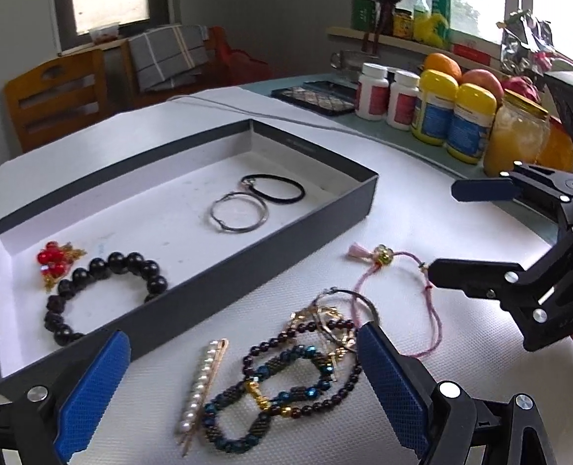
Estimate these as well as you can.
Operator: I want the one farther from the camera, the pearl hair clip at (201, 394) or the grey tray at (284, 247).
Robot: That would be the grey tray.
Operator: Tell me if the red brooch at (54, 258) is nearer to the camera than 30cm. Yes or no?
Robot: yes
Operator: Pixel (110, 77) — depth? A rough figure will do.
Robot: Looks like 89cm.
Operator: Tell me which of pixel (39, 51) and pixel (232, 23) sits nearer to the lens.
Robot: Pretty sure it's pixel (39, 51).
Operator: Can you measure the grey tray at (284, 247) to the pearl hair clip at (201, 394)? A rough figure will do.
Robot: Around 10cm.
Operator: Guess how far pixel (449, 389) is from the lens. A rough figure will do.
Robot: Somewhere near 7cm.
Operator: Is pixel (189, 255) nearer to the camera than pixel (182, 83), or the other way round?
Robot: Pixel (189, 255) is closer to the camera.
